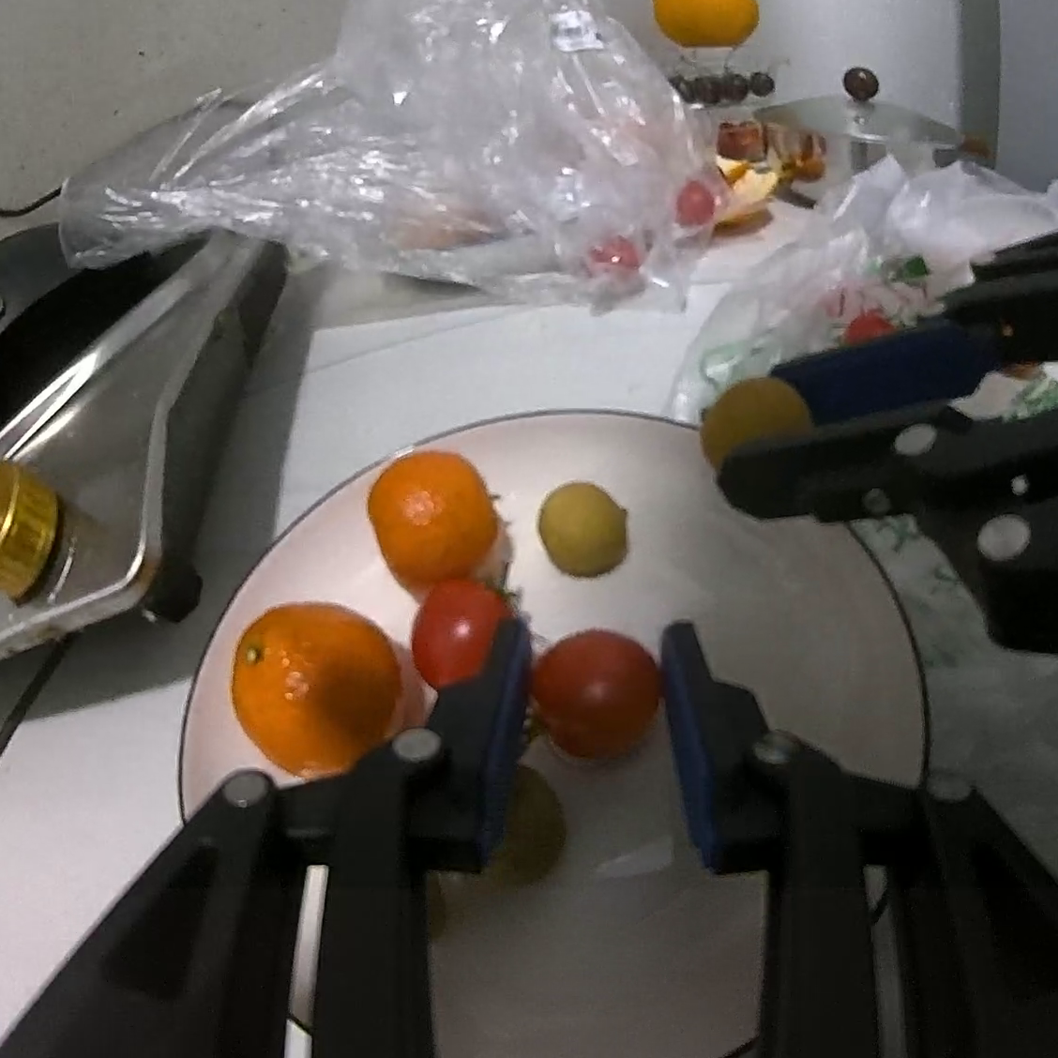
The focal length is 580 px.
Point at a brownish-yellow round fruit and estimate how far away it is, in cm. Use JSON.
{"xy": [751, 430], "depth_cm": 12.1}
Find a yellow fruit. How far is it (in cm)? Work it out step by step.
Location: (583, 527)
Opposite edges: (582, 481), (582, 578)
Size in pixels = 578 − 481 = 97 px
True size ≈ 2.6 cm
Distance = focal length × true size ÷ size in pixels = 580 × 2.6 ÷ 97 = 15.5 cm
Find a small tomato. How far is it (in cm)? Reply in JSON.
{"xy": [459, 631], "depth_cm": 12.6}
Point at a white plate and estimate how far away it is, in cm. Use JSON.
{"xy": [697, 941], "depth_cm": 8.8}
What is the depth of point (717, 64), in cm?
41.3
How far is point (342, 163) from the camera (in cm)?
27.9
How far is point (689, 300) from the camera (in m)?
0.282
